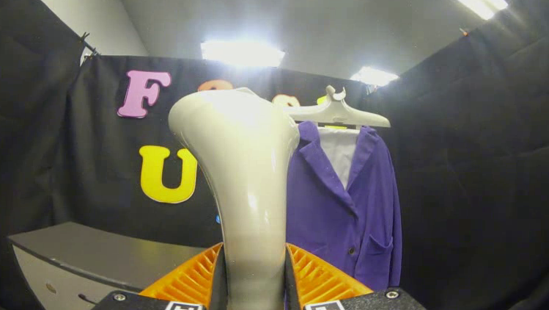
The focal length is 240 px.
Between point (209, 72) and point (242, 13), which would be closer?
point (209, 72)

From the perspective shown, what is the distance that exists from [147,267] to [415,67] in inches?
56.56

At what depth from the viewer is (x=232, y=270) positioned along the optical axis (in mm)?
108

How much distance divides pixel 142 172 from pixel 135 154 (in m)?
0.101

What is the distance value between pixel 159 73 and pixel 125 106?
27.5 cm

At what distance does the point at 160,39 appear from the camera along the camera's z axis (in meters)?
2.324

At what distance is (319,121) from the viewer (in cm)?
67.4

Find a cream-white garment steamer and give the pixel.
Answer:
[248,189]

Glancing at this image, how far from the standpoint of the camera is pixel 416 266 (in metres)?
0.820

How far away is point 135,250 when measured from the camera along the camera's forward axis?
480 mm

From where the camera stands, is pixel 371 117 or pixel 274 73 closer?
pixel 371 117

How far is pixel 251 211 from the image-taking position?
11.5 cm

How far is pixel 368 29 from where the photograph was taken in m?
2.275

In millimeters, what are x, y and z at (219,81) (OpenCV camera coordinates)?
(-291, -447, 1207)

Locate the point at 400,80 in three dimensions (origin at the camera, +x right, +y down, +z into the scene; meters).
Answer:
(0.718, -0.461, 1.157)

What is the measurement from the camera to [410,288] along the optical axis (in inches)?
31.56

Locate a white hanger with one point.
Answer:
[339,112]

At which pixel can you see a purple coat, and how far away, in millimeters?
[358, 203], 595 millimeters

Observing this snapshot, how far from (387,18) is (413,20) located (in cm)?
33.3

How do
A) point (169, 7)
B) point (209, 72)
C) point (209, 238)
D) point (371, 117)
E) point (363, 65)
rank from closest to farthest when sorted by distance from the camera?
point (371, 117), point (209, 238), point (209, 72), point (169, 7), point (363, 65)
